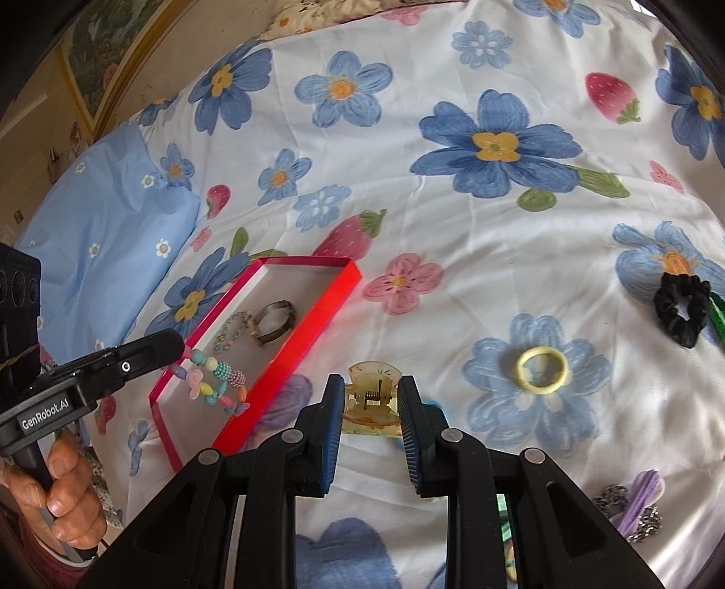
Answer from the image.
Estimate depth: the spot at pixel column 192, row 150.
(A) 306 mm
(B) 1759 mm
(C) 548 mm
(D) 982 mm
(C)
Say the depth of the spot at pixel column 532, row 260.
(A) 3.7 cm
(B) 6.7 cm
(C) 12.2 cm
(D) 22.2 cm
(D)
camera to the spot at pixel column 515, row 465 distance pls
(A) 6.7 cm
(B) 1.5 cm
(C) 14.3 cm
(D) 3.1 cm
(A)
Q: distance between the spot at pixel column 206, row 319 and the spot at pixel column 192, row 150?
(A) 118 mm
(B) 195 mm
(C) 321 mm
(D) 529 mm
(D)
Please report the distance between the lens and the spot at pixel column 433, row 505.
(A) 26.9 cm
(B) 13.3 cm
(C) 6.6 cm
(B)
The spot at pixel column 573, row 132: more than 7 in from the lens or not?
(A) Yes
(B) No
(A)
